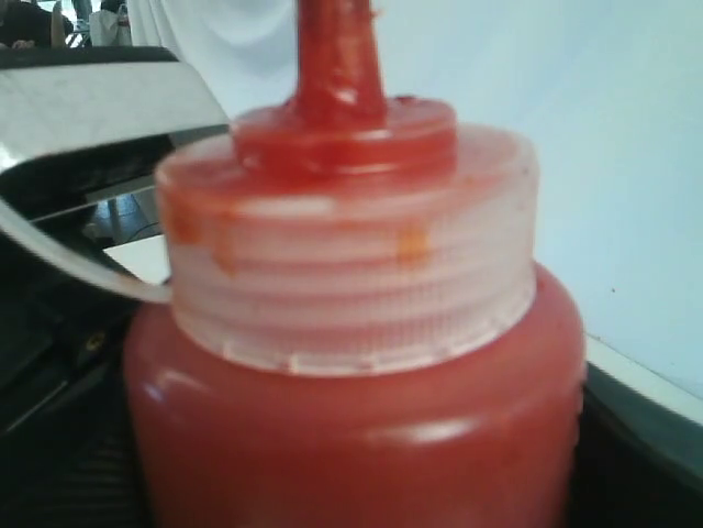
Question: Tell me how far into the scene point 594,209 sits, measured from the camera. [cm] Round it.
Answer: 47

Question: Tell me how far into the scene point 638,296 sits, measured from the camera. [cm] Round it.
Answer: 46

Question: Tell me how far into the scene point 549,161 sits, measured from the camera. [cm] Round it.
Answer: 50

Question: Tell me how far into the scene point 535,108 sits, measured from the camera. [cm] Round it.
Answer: 49

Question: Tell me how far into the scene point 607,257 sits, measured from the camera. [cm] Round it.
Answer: 48

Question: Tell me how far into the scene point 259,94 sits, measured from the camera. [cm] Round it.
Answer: 99

